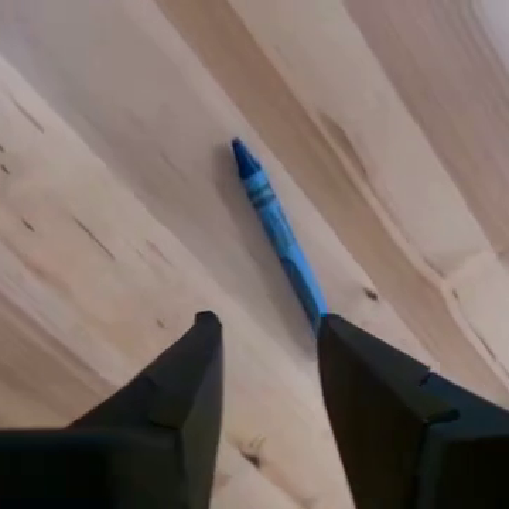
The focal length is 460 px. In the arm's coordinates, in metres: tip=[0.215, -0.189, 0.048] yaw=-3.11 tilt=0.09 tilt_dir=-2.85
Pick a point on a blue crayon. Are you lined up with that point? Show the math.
Blue crayon: at (277, 235)
Going straight down, the gripper lands at: (248, 251)
Error right in the picture ≈ 0.010 m
Error up in the picture ≈ 0.006 m
Picture right, in the arm's axes = (cos(yaw), sin(yaw)) = (cos(-3.11), sin(-3.11)) = (-1.000, -0.032)
Picture up, in the arm's axes = (-sin(yaw), cos(yaw)) = (0.032, -1.000)
Move = error right × picture right + error up × picture up = 0.010 × (-1.000, -0.032) + 0.006 × (0.032, -1.000) = (-0.010, -0.006) m
New position = tip + move = (0.215, -0.189) + (-0.010, -0.006) = (0.205, -0.195) m
Length of the move = √((-0.010)² + (-0.006)²) = 0.012 m
Lined up (within 0.02 m)? 0.012 < 0.02, so yes
